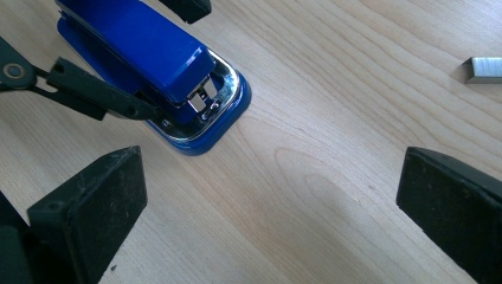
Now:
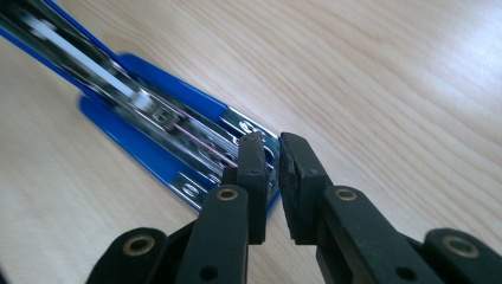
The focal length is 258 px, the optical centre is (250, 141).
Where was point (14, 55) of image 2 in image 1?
out of view
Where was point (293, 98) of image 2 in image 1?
[245, 21]
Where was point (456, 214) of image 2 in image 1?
[395, 116]
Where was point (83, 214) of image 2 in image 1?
[59, 136]
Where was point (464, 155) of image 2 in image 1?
[408, 63]
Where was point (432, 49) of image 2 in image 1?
out of view
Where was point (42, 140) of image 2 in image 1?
hidden
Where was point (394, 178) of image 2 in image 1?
[339, 87]
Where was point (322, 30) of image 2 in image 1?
out of view
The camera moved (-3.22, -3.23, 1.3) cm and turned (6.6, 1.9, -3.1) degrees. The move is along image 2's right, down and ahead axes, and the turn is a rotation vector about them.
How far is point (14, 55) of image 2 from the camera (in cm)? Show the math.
Same point in image 1: out of view, so can't triangulate
Estimated depth ≈ 18.3 cm
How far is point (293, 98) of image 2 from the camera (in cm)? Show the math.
Same point in image 1: (245, 21)
Lens distortion: small
Corrected for the turn = (245, 21) rotated by (-6.6, -1.9, 3.1) degrees = (242, 55)
Disparity in x = 242 - 293 = -51 px
Pixels from centre = 242 - 250 = -8 px
Depth = (focal length · move right - pixels from centre · move ahead) / disparity = (258 · (-3.22) - (-8) · 1.3) / (-51) = (-830.76 - (-10.4)) / (-51) = -820.36 / (-51) = 16.1 cm
